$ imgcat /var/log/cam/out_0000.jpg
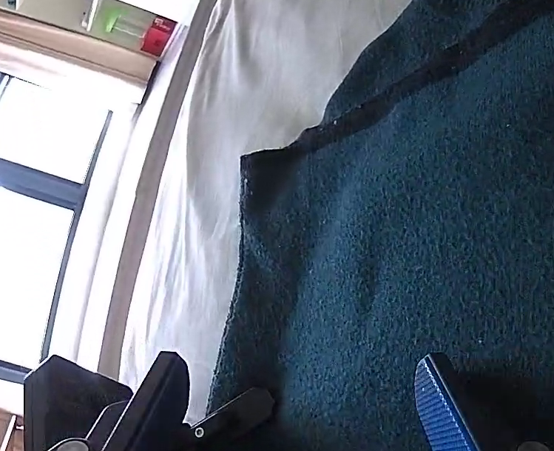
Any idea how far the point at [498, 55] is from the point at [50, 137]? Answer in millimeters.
Approximately 2774 millimeters.
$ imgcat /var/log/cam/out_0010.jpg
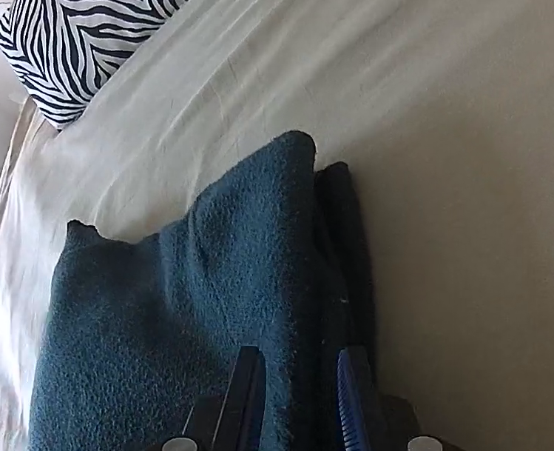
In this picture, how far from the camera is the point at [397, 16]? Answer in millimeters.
Approximately 228 millimeters.
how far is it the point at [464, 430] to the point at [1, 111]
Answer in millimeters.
Approximately 2531 millimeters.
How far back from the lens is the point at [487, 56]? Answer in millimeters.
Approximately 175 millimeters.
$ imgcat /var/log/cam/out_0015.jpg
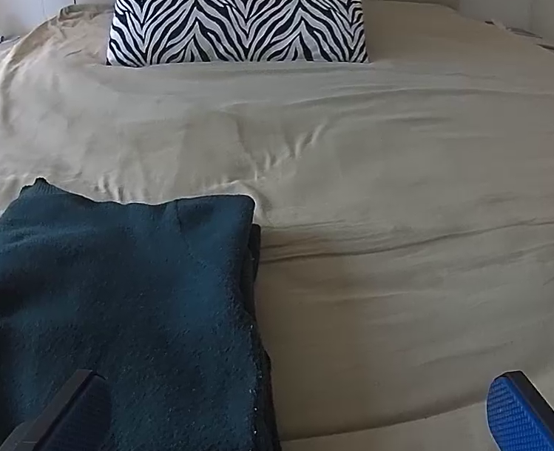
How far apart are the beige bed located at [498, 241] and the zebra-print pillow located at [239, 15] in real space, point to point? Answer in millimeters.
Approximately 721 millimeters.
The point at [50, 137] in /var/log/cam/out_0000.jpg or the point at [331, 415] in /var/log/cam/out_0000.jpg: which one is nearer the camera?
The point at [331, 415] in /var/log/cam/out_0000.jpg.
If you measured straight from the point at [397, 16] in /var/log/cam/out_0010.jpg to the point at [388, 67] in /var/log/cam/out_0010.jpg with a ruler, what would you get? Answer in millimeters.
Approximately 38 millimeters.
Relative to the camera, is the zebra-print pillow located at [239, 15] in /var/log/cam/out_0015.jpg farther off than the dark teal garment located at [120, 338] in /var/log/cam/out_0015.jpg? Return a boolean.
True
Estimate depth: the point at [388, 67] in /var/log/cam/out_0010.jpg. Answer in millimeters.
Approximately 217 millimeters.
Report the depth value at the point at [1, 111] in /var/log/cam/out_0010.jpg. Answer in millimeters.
Approximately 2034 millimeters.
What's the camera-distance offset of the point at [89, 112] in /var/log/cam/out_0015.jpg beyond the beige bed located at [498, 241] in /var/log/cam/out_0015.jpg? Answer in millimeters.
Approximately 264 millimeters.
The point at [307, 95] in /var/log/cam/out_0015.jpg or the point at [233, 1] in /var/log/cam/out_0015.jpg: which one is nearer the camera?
The point at [307, 95] in /var/log/cam/out_0015.jpg.
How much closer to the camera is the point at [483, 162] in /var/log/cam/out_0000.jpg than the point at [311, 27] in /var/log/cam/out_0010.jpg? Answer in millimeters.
139 millimeters.
